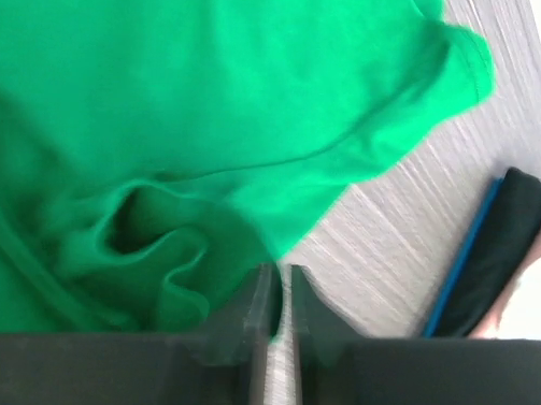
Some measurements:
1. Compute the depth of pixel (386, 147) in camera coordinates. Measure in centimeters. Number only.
21.7
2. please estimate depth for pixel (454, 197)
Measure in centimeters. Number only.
30.6
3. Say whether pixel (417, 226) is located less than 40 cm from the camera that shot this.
yes
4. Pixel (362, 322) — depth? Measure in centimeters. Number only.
28.0
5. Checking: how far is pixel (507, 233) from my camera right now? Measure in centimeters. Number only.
30.3
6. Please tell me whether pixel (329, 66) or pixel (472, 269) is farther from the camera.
pixel (472, 269)
